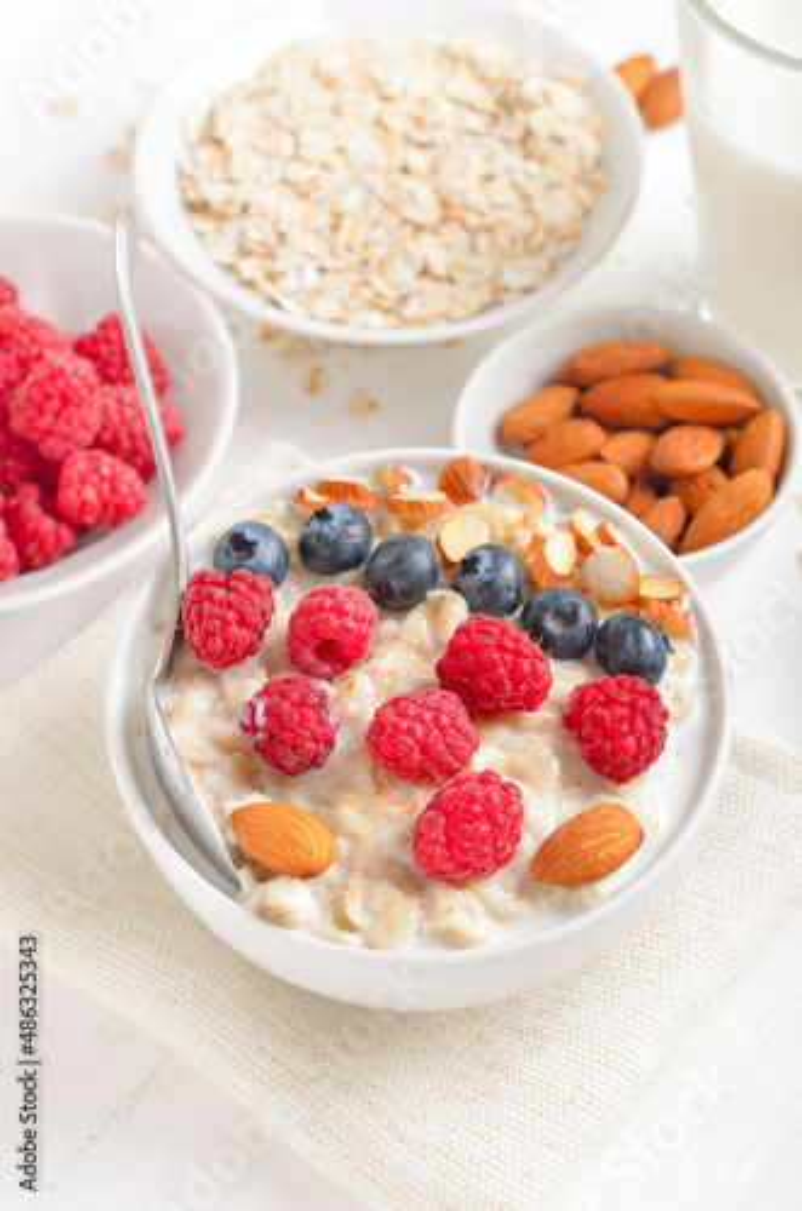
* **depth to the metal spoon at 180,572:** 53 centimetres.
* **measured depth of the raspberry at 495,667:** 49 centimetres.
* **the raspberry at 495,667 distance from the spot at 628,652:** 4 centimetres.
* **d(the metal spoon at 180,572, the white ceramic bowl at 413,965):** 12 centimetres.
* **real distance the spot at 495,429 to the spot at 718,865:** 16 centimetres.
